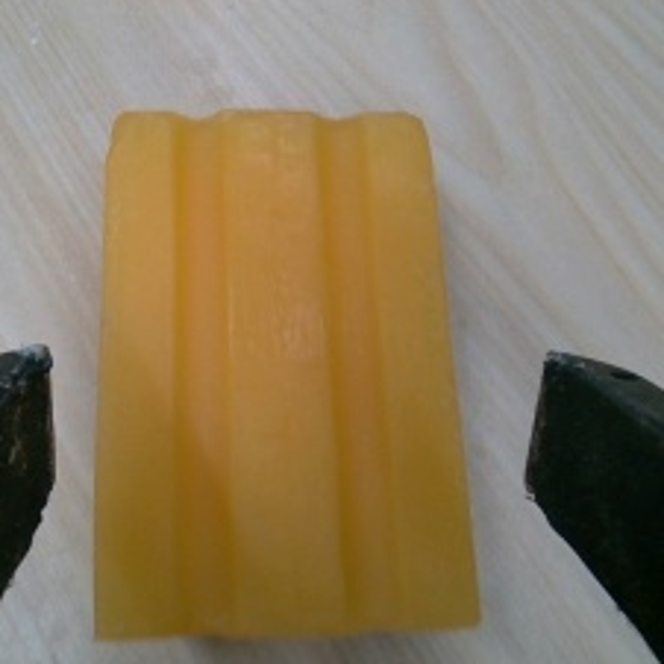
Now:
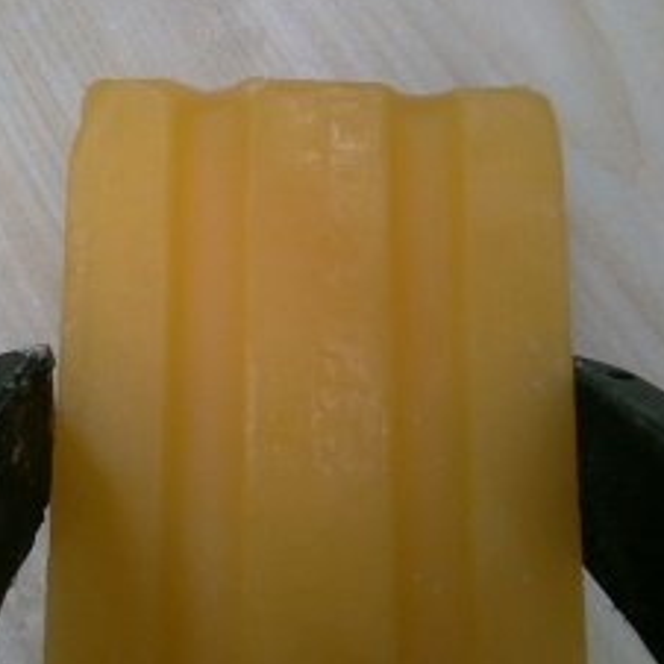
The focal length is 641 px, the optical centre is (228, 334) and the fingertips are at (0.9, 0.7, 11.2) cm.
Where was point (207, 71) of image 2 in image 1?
[193, 116]
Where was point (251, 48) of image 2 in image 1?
[223, 99]
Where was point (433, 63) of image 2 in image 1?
[351, 105]
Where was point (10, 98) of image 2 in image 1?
[50, 137]
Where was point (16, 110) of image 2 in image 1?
[54, 145]
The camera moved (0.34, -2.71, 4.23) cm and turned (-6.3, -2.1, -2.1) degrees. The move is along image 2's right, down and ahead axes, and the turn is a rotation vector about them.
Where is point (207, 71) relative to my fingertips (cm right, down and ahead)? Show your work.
Same point in image 1: (193, 116)
Lens distortion: small
With the camera's turn undone = (193, 116) rotated by (6.3, 2.1, 2.1) degrees = (225, 34)
Disparity in y = 34 - 71 = -37 px
Pixels from centre = 34 - 334 = -300 px
Depth = (focal length · move down - pixels from centre · move ahead) / disparity = (641 · (-2.71) - (-300) · 4.23) / (-37) = (-1737.11 - (-1269)) / (-37) = -468.11 / (-37) = 12.7 cm
Right of the camera = (x - centre x) · depth / focal length = (207 - 228) · 12.7 / 641 = -0.4 cm
Down from the camera = (y - centre y) · depth / focal length = (71 - 334) · 12.7 / 641 = -5.2 cm
Offset = (right, down, depth) - fingertips = (-0.4, -5.2, 12.7) - (0.9, 0.7, 11.2) = (-1.3, -5.9, 1.5) cm
Would closing now pinch that exact spot? no
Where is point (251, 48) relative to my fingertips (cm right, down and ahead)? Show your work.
Same point in image 1: (223, 99)
Lens distortion: small
With the camera's turn undone = (223, 99) rotated by (6.3, 2.1, 2.1) degrees = (257, 16)
Disparity in y = 16 - 48 = -32 px
Pixels from centre = 16 - 334 = -318 px
Depth = (focal length · move down - pixels from centre · move ahead) / disparity = (641 · (-2.71) - (-318) · 4.23) / (-32) = (-1737.11 - (-1345.14)) / (-32) = -391.97 / (-32) = 12.2 cm
Right of the camera = (x - centre x) · depth / focal length = (251 - 228) · 12.2 / 641 = 0.4 cm
Down from the camera = (y - centre y) · depth / focal length = (48 - 334) · 12.2 / 641 = -5.4 cm
Offset = (right, down, depth) - fingertips = (0.4, -5.4, 12.2) - (0.9, 0.7, 11.2) = (-0.5, -6.1, 1.0) cm
Would closing now pinch that exact spot? no
